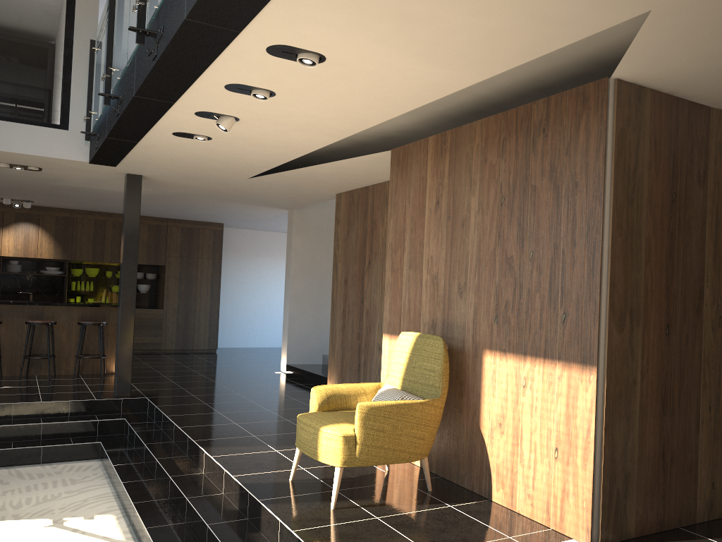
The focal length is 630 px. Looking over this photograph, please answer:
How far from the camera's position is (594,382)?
11.8 ft

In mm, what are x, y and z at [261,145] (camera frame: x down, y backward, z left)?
(-1233, -5736, 915)

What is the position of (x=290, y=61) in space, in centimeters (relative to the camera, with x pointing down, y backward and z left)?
(-125, -359, 41)

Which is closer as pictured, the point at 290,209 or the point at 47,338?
the point at 47,338

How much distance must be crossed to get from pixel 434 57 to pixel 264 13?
0.98m

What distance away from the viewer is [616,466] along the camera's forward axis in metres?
3.64

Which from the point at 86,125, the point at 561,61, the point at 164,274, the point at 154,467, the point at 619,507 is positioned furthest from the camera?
the point at 164,274

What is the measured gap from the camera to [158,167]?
709 centimetres

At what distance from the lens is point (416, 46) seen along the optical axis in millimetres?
3298

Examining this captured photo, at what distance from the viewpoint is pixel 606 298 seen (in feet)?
11.9

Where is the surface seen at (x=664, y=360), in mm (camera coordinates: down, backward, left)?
(496, -3843, -1866)

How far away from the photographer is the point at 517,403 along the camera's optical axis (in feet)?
13.5

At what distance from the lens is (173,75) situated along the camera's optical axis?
3883 millimetres

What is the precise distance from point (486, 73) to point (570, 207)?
37.2 inches

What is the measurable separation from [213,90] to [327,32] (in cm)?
132

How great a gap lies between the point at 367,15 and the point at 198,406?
534 cm

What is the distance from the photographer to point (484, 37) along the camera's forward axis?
10.3 ft

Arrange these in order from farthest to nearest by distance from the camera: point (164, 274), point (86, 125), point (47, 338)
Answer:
point (164, 274)
point (47, 338)
point (86, 125)

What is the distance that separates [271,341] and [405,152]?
9.79 m

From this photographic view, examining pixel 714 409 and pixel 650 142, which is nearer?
pixel 650 142

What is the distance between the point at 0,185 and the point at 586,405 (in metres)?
8.72

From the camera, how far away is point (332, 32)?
317 centimetres

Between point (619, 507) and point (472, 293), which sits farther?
point (472, 293)
